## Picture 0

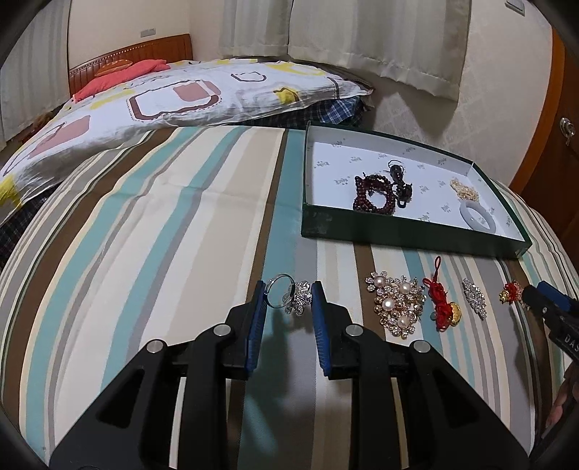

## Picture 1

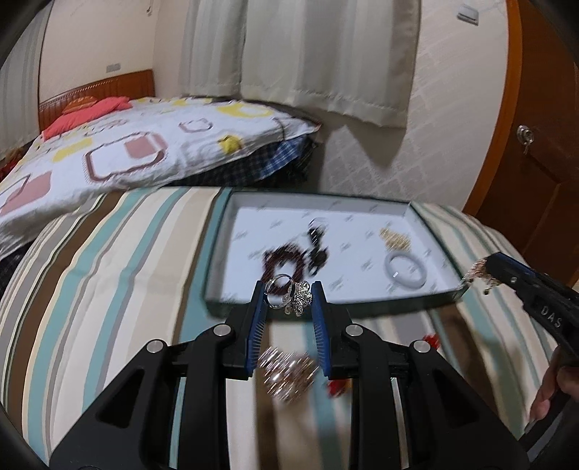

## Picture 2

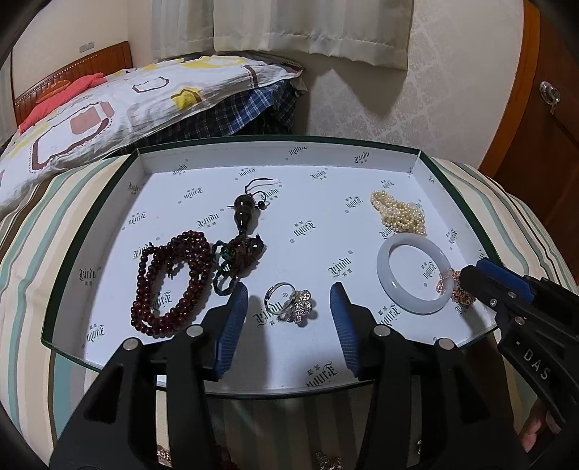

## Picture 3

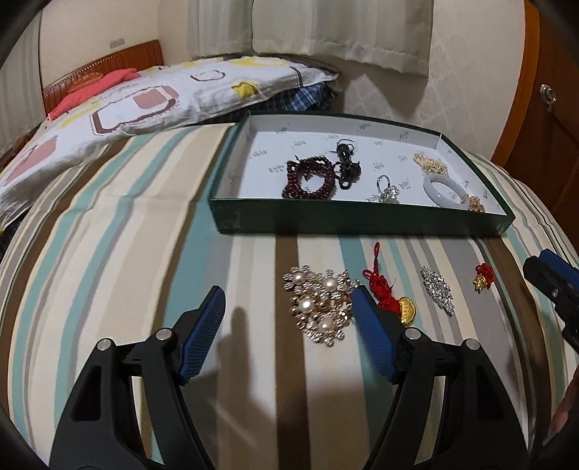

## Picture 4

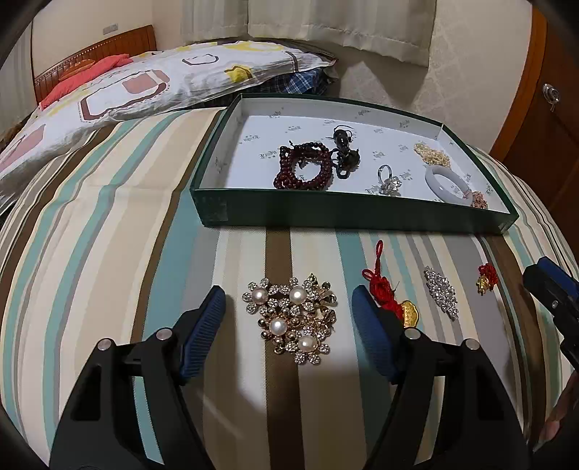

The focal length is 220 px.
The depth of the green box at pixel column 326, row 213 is 0.146 meters.
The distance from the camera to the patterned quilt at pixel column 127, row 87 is 0.374 meters.
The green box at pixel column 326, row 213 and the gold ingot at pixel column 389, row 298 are 0.068 meters apart.
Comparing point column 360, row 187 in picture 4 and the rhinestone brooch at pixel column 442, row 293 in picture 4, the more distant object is point column 360, row 187 in picture 4.
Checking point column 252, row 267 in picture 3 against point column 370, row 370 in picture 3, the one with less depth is point column 370, row 370 in picture 3.
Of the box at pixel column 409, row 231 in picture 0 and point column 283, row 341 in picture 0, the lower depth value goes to point column 283, row 341 in picture 0.
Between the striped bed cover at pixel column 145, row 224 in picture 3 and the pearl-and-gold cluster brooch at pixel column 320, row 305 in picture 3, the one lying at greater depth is the striped bed cover.
